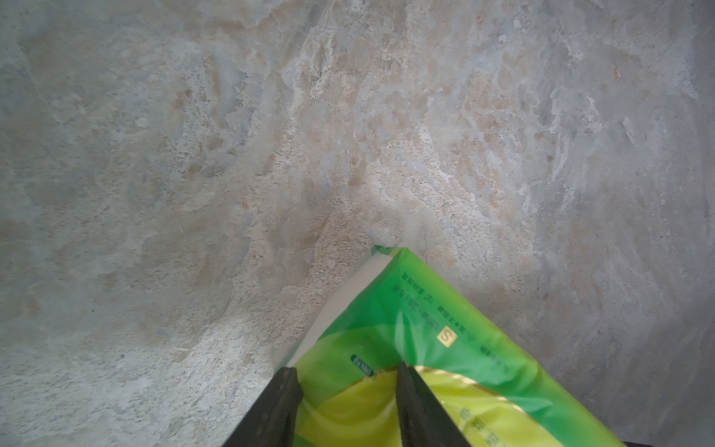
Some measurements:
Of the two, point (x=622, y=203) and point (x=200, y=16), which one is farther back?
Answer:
point (x=622, y=203)
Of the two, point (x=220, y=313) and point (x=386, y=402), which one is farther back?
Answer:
point (x=220, y=313)
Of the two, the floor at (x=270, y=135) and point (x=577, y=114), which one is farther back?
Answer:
point (x=577, y=114)
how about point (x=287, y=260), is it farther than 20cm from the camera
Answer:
no
